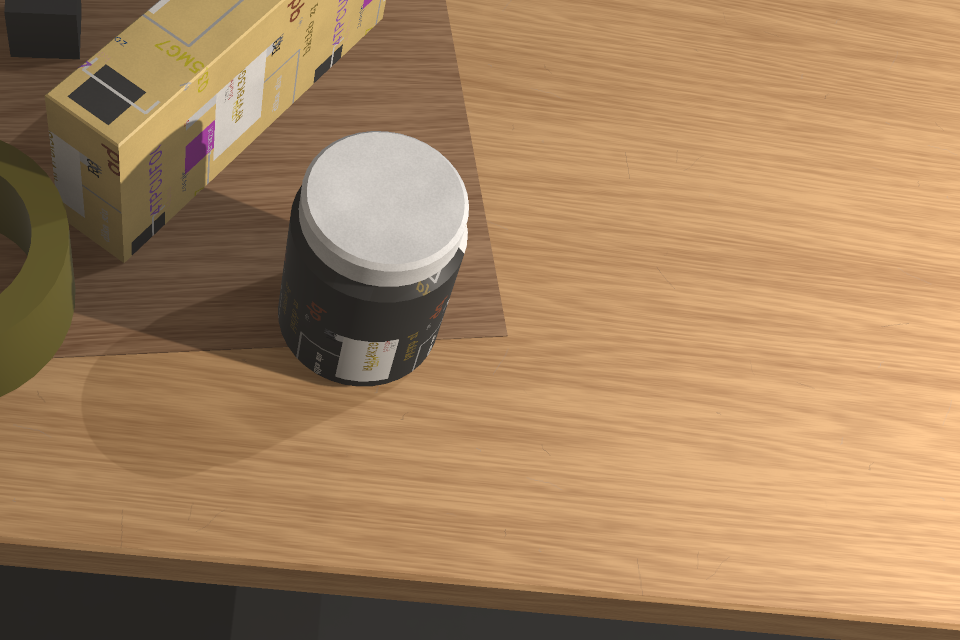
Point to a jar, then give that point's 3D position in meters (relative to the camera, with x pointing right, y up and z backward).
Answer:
(371,257), at (-0.040, 0.023, -0.529)

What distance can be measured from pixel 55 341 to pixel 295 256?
0.367 ft

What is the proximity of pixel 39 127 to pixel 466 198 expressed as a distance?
0.22 metres

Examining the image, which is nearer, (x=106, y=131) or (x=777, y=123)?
(x=106, y=131)

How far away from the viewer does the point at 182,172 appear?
61.3 cm

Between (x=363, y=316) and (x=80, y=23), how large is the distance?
23.1cm

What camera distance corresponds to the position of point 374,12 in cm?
69.7

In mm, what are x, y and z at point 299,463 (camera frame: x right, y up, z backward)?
(-74, -59, -589)

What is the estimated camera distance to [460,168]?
2.220 feet

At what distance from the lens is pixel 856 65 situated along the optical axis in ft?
2.49

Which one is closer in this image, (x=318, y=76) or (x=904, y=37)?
(x=318, y=76)

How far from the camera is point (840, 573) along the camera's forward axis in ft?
2.00

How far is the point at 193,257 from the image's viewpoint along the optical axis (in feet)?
2.05

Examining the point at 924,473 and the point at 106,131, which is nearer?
the point at 106,131

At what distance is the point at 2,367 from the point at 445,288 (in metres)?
0.17

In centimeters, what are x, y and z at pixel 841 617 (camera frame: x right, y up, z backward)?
(15.1, -12.5, -60.2)

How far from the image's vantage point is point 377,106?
68.6 centimetres

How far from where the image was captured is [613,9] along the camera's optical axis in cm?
74.7
